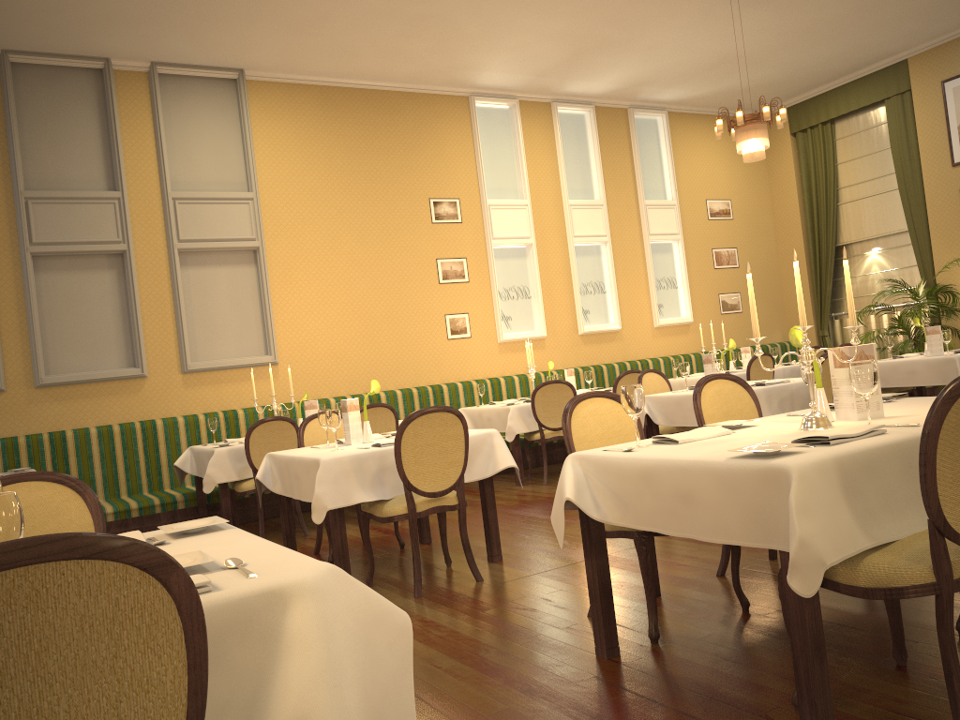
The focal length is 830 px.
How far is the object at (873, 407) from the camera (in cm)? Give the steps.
Edge pixels: (829, 405), (883, 405)
True size ≈ 23.4 cm
Size in the image = 883 − 829 = 54 px
Distance = focal length × true size ÷ size in the image = 830 × 23.4 ÷ 54 = 359.7 cm
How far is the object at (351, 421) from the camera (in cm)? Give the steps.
Edge pixels: (349, 398), (354, 444)
True size ≈ 28.3 cm
Size in the image = √((354 − 349)² + (444 − 398)²) = 46 px
Distance = focal length × true size ÷ size in the image = 830 × 28.3 ÷ 46 = 510.6 cm
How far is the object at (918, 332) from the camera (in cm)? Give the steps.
Edge pixels: (922, 318), (918, 350)
True size ≈ 30.6 cm
Size in the image = √((922 − 918)² + (350 − 318)²) = 32 px
Distance = focal length × true size ÷ size in the image = 830 × 30.6 ÷ 32 = 793.7 cm
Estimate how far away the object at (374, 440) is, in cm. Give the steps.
Edge pixels: (337, 444), (388, 439)
True size ≈ 32.4 cm
Size in the image = √((388 − 337)² + (444 − 439)²) = 51 px
Distance = focal length × true size ÷ size in the image = 830 × 32.4 ÷ 51 = 527.3 cm
